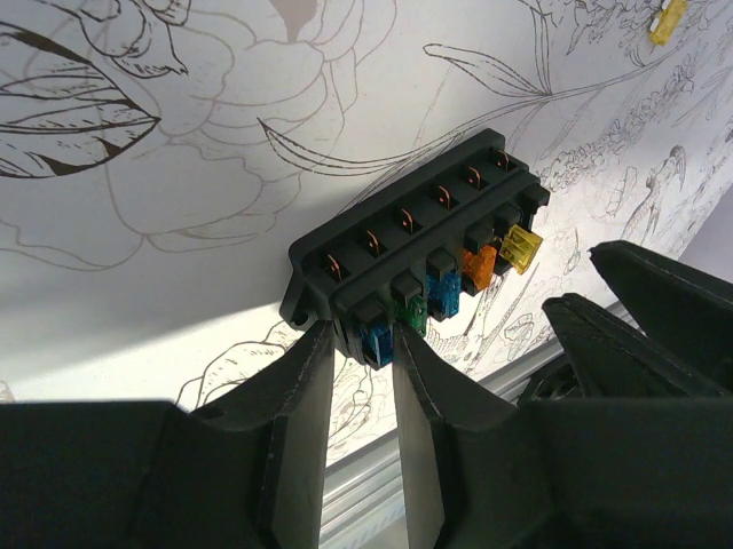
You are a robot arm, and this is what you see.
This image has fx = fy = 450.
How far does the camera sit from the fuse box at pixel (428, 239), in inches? 5.8 in
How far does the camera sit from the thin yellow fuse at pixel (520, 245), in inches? 6.4 in
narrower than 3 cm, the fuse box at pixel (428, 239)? no
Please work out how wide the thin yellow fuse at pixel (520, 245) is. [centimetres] 1.2 cm
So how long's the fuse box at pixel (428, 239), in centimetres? 10.1 cm
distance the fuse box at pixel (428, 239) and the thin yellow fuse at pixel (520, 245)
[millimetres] 39 mm
